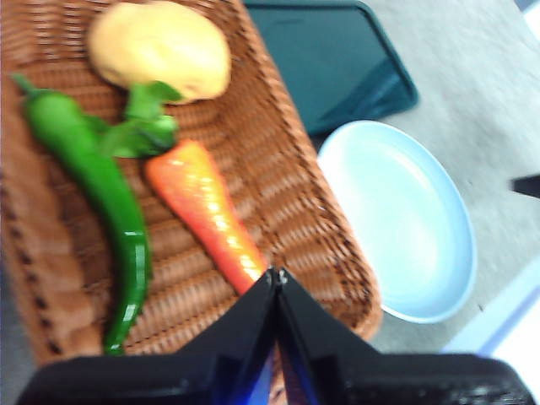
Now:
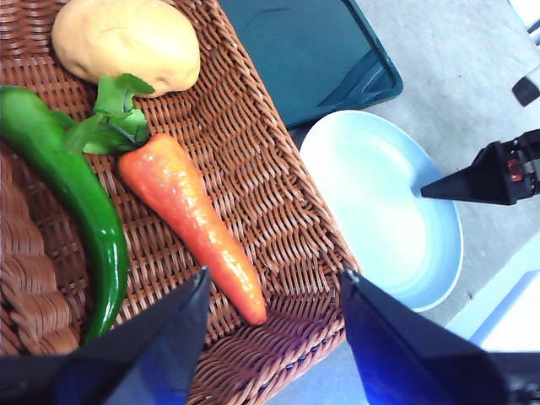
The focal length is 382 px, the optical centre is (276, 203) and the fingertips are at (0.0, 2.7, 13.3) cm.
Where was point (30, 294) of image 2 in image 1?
[57, 292]
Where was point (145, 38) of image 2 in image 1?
[177, 47]
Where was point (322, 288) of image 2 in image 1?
[337, 295]
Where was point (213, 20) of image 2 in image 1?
[242, 32]
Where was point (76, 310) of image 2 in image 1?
[98, 309]
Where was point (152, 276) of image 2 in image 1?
[171, 278]
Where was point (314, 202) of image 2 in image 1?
[332, 211]
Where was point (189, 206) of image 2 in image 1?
[212, 211]
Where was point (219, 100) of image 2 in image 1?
[244, 109]
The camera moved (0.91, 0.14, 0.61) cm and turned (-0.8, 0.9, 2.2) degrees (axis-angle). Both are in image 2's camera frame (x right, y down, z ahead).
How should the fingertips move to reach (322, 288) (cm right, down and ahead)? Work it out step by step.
In image 1: (337, 295)
Lens distortion: small
With the camera's turn undone = (337, 295) rotated by (0.8, -0.9, -2.2) degrees = (334, 287)
Disparity in x = 334 - 322 = 12 px
Pixels from centre = 334 - 276 = 58 px
Depth = (focal length × move right - pixels from centre × move ahead) / disparity = (382 × 0.91 - 58 × 0.61) / 12 = (347.62 - 35.38) / 12 = 312.24 / 12 = 26.0 cm
Right of the camera = (x - centre x) × depth / focal length = (322 - 276) × 26.0 / 382 = 3.1 cm
Down from the camera = (y - centre y) × depth / focal length = (288 - 203) × 26.0 / 382 = 5.8 cm
From the fingertips = (right, down, depth) - fingertips = (3.1, 5.8, 26.0) - (0.0, 2.7, 13.3) = (3.1, 3.1, 12.7) cm
Between the fingers? no
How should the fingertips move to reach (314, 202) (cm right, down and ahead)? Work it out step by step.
In image 1: (332, 211)
Lens distortion: small
With the camera's turn undone = (332, 211) rotated by (0.8, -0.9, -2.2) degrees = (326, 204)
Disparity in x = 326 - 314 = 12 px
Pixels from centre = 326 - 276 = 50 px
Depth = (focal length × move right - pixels from centre × move ahead) / disparity = (382 × 0.91 - 50 × 0.61) / 12 = (347.62 - 30.5) / 12 = 317.12 / 12 = 26.4 cm
Right of the camera = (x - centre x) × depth / focal length = (314 - 276) × 26.4 / 382 = 2.6 cm
Down from the camera = (y - centre y) × depth / focal length = (202 - 203) × 26.4 / 382 = -0.1 cm
From the fingertips = (right, down, depth) - fingertips = (2.6, -0.1, 26.4) - (0.0, 2.7, 13.3) = (2.6, -2.8, 13.1) cm
Between the fingers? no
